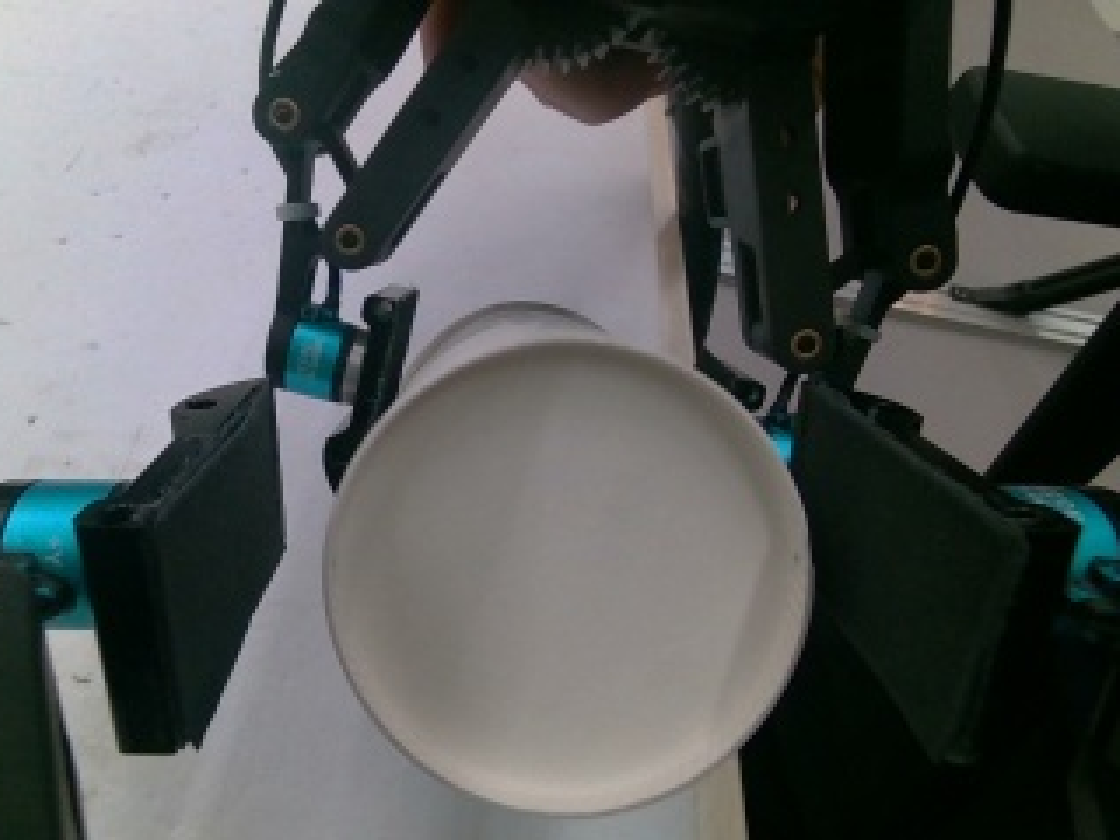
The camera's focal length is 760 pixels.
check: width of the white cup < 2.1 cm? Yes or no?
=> No
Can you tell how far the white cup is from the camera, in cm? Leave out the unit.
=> 9.2
